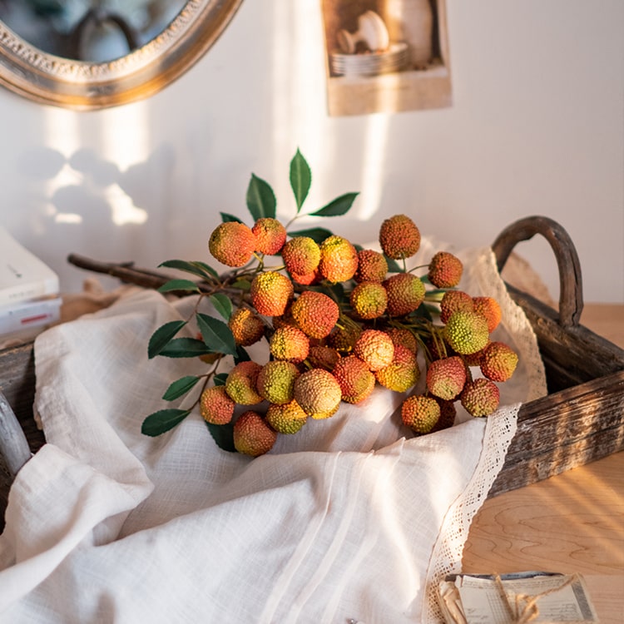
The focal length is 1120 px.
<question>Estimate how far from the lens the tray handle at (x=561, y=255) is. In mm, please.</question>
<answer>877</answer>
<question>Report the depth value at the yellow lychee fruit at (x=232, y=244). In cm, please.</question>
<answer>76.2</answer>
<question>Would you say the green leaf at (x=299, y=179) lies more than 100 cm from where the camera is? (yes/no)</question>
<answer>no</answer>
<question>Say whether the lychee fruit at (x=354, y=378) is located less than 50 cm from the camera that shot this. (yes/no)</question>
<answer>no</answer>
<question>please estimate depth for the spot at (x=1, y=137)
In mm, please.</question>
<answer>1021</answer>
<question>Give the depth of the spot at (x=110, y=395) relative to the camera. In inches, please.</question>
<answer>33.3</answer>
